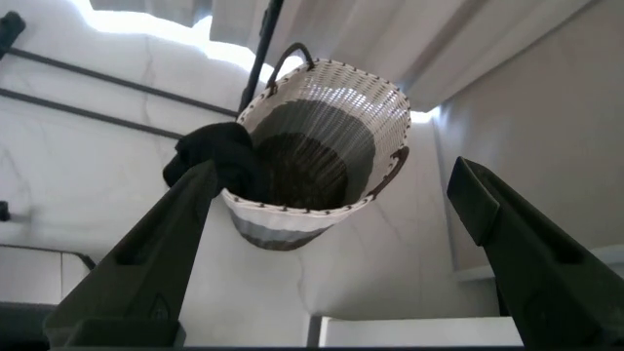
**The spot at column 316, row 94 closer than 48 centimetres to the lens?**
No.

**The spot at column 587, row 69 vs the spot at column 255, row 115: how much deeper into the scene is the first, in centimeters?**
About 28.1 centimetres.

**Estimate the real-world distance between the spot at column 200, row 288 and the spot at column 255, row 115. In centimeters, please.**
About 50.6 centimetres.

**What is the distance between the camera and the spot at column 304, row 191, in centimeters?**
About 101.7 centimetres.

